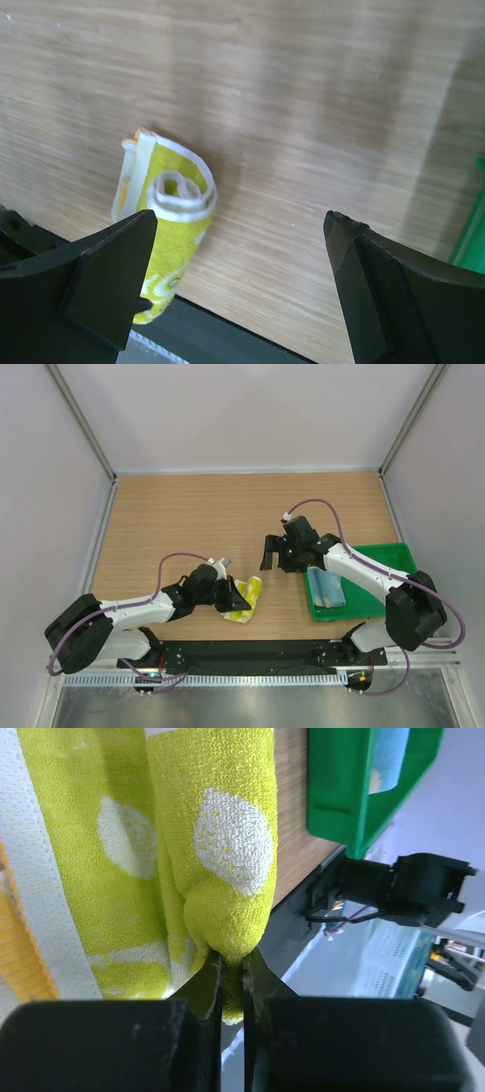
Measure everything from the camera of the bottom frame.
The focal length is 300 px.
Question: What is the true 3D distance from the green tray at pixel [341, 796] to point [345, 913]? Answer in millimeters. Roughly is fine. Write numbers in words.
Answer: two hundred sixty-one millimetres

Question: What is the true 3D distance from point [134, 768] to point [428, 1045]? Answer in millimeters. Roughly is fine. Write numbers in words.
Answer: one hundred forty-three millimetres

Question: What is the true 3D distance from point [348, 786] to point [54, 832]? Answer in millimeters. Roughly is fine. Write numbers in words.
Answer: two hundred thirty-three millimetres

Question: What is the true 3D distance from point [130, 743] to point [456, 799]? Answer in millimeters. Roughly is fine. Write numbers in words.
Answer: six hundred forty millimetres

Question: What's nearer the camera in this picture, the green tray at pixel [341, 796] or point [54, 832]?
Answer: point [54, 832]

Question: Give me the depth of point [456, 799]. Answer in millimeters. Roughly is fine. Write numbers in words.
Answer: five hundred fifty-seven millimetres

